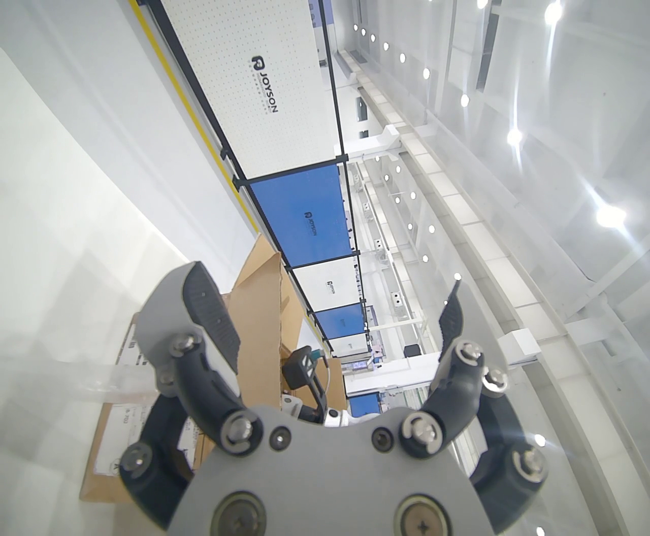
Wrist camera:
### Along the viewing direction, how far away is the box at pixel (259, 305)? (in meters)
~0.28m

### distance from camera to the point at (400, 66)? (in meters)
~6.96m

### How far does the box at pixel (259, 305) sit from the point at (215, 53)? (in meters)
~2.19m

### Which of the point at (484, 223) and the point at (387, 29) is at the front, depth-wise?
The point at (484, 223)

